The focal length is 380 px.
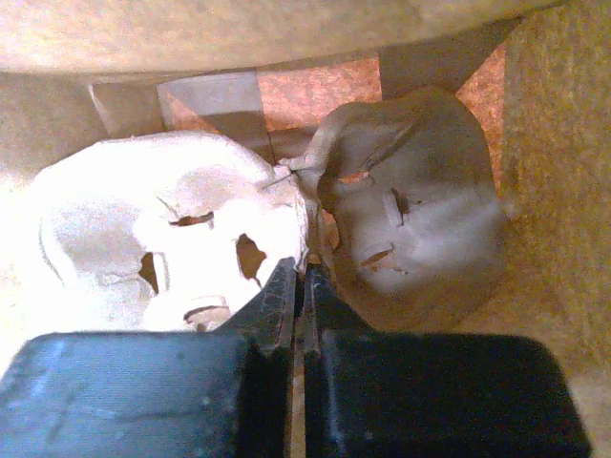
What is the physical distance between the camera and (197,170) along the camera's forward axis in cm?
17.2

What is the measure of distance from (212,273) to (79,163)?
81 mm

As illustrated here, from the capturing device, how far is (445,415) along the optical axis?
1.20 inches

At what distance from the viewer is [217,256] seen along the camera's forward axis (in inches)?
7.22

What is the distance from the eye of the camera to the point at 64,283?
0.583 feet

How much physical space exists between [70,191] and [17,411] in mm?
175

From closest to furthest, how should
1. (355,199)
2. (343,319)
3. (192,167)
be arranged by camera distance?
(343,319)
(192,167)
(355,199)

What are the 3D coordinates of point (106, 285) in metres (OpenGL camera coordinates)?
(-0.098, -0.028, -0.182)

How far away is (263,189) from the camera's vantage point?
0.167m

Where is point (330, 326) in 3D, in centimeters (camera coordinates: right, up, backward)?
(0.5, -2.2, -8.5)

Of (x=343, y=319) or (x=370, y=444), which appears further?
(x=343, y=319)

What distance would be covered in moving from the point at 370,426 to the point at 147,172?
17.1 cm

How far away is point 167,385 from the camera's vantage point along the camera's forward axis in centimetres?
3.2

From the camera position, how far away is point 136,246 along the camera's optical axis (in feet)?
0.611

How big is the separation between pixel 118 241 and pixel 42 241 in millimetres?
34

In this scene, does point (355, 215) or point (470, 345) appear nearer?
point (470, 345)

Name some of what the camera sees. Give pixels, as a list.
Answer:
- moulded pulp cup carrier (420, 218)

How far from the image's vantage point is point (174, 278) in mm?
188
